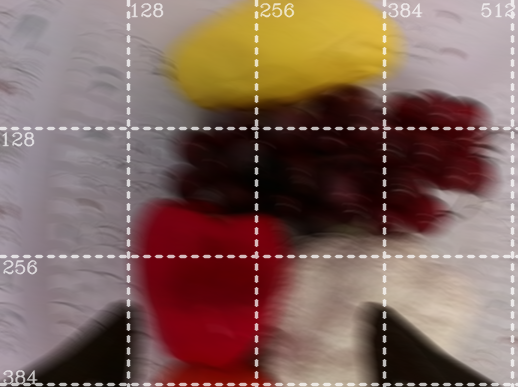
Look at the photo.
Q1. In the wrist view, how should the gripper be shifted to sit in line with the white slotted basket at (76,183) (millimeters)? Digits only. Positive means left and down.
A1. (71, -35)

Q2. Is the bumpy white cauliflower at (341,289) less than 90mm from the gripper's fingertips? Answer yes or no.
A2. yes

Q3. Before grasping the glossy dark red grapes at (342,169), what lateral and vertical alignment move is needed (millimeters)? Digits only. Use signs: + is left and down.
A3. (-42, -29)

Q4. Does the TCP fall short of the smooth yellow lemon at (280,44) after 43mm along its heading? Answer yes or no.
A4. yes

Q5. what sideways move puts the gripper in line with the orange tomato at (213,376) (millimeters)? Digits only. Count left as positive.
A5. 20

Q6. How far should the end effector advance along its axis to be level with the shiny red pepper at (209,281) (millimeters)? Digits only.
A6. 24

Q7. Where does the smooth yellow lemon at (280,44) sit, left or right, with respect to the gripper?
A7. right

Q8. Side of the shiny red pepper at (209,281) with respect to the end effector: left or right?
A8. left

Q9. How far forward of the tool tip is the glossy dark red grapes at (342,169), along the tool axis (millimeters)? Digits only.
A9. 60

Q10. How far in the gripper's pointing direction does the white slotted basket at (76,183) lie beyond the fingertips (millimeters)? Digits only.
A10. 34

